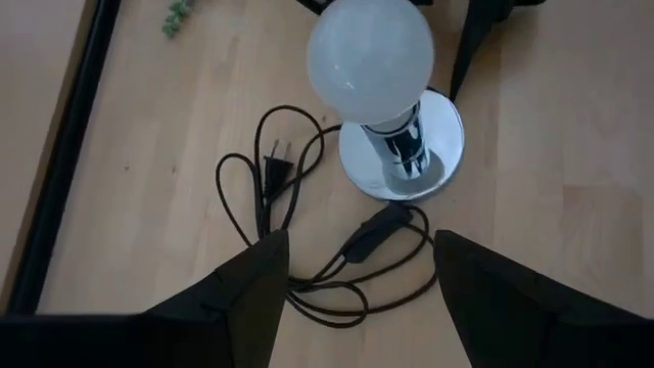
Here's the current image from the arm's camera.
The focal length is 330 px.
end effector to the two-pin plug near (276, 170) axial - 8.0 inches
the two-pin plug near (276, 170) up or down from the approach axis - down
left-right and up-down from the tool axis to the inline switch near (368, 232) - 0.8 inches to the right and 2.9 inches down
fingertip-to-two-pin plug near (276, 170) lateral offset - 2.4 inches to the left
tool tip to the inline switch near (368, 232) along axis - 5.8 inches
